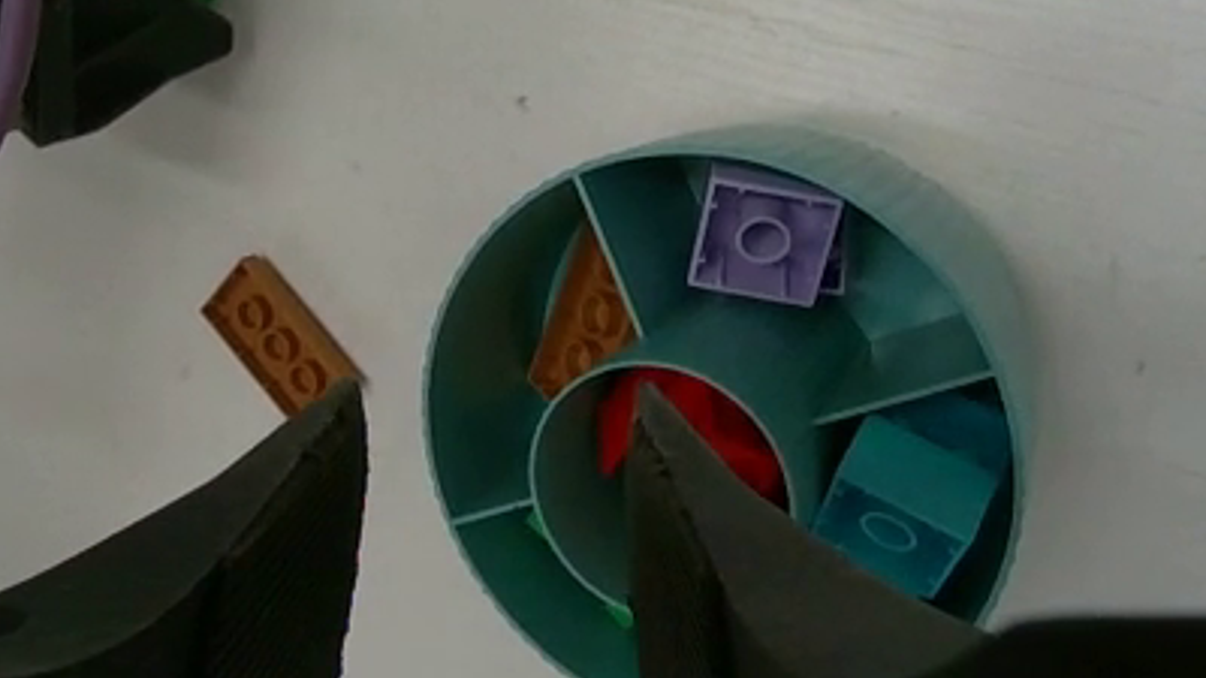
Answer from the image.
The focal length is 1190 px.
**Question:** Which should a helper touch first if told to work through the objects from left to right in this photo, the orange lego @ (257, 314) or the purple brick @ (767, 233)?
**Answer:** the orange lego

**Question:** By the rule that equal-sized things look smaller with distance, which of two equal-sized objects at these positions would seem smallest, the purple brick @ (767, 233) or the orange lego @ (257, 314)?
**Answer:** the orange lego

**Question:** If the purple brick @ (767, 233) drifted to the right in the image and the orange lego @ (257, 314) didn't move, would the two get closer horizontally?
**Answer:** no

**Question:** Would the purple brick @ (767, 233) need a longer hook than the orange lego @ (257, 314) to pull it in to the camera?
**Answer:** no

